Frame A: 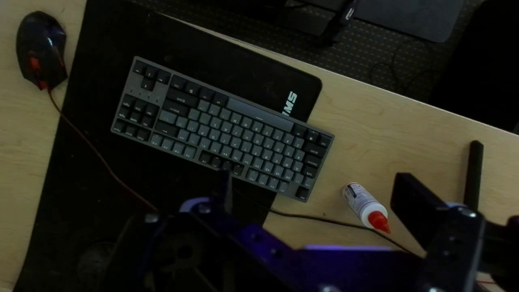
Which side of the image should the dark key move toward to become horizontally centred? Right.
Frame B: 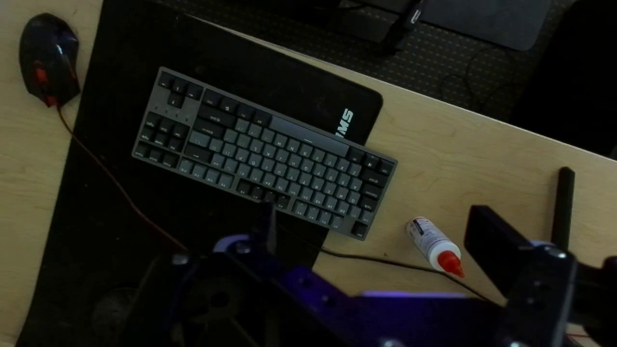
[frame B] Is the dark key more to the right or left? Left.
